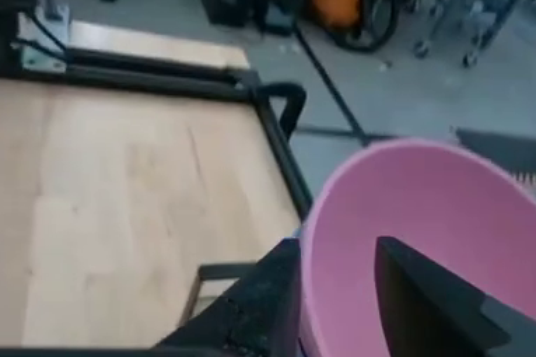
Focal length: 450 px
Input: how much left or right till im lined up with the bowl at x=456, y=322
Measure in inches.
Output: The lateral shift required before the jaws line up with the bowl at x=456, y=322 is 0.5in to the right.
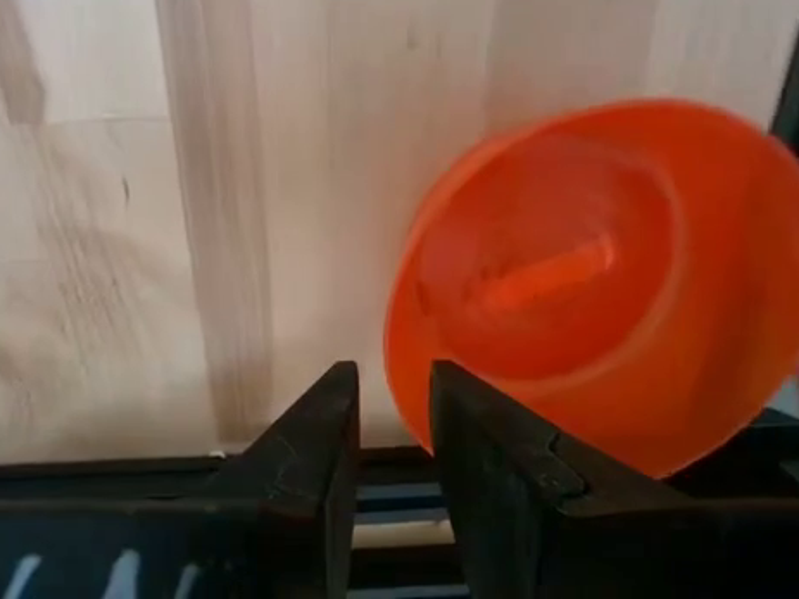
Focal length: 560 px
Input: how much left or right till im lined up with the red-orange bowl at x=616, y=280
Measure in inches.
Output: The lateral shift required before the jaws line up with the red-orange bowl at x=616, y=280 is 3.4in to the right.
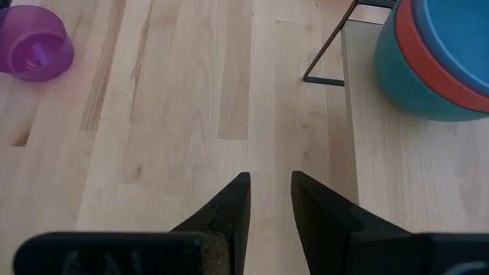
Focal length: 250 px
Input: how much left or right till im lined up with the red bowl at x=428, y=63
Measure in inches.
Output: The lateral shift required before the jaws line up with the red bowl at x=428, y=63 is 5.3in to the right.
